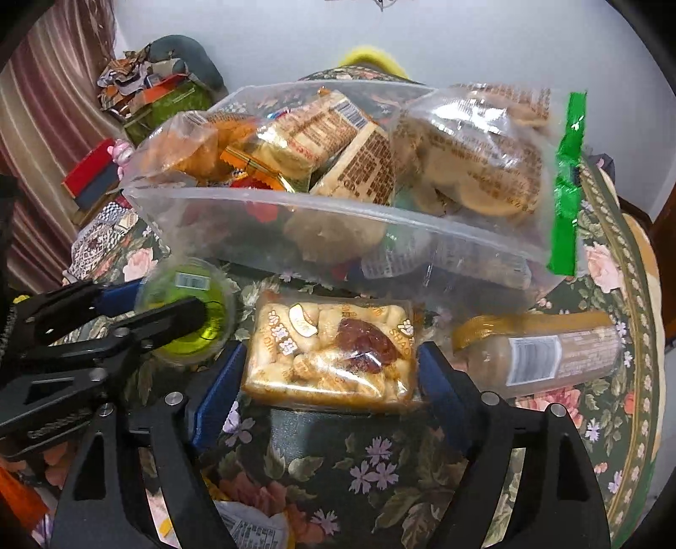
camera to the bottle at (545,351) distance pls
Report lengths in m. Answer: Maybe 0.083 meters.
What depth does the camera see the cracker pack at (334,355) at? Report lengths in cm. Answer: About 10.1 centimeters from the camera.
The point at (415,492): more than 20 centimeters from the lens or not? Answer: No
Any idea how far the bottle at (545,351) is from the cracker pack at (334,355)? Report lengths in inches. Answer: Around 3.8 inches.
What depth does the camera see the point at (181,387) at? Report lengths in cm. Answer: The camera is 12.8 centimeters from the point at (181,387).
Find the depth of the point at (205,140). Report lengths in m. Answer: About 0.116 meters.
